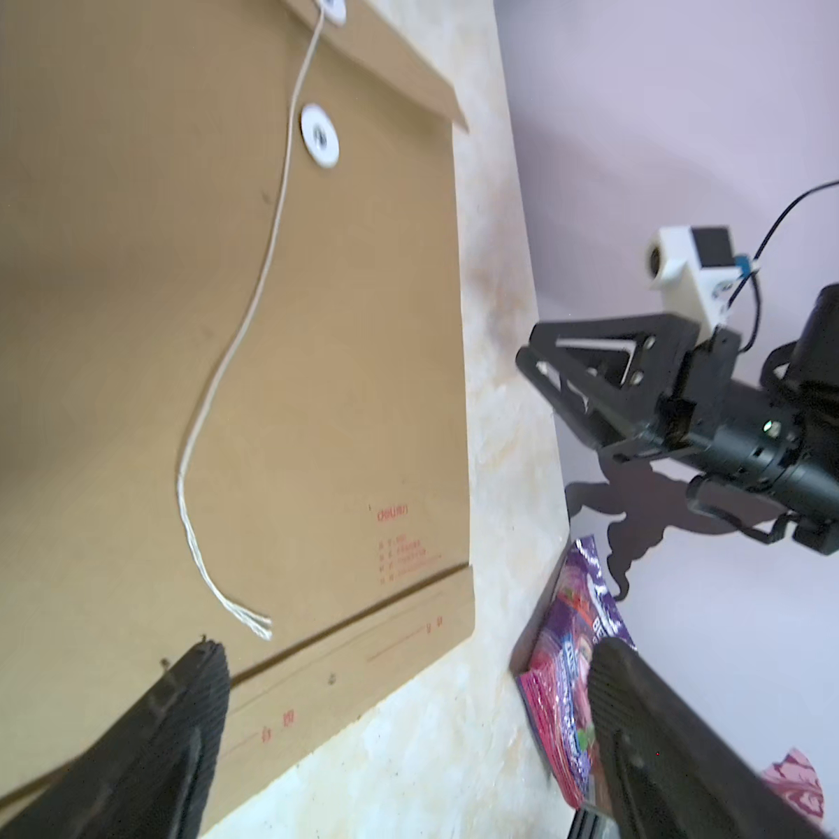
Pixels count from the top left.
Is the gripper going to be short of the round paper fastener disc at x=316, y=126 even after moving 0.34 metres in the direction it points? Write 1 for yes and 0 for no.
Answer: 0
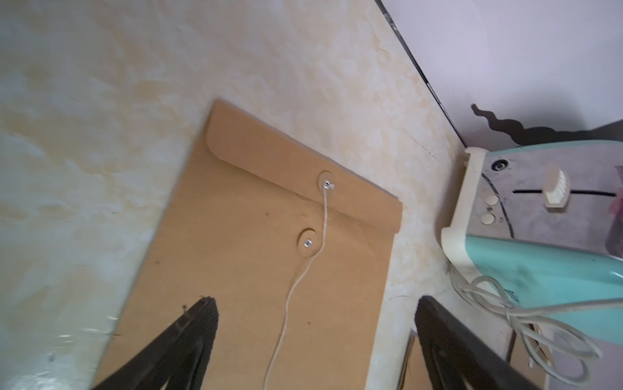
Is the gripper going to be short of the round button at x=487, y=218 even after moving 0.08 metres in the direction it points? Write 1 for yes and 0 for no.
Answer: 1
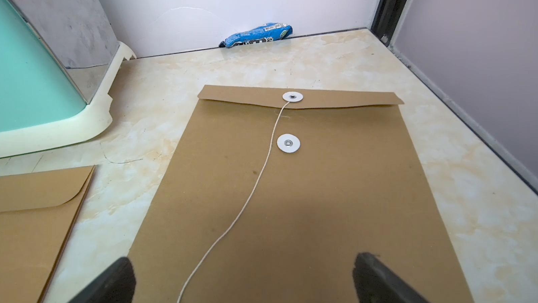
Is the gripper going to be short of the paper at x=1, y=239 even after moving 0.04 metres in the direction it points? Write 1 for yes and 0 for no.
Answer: 1
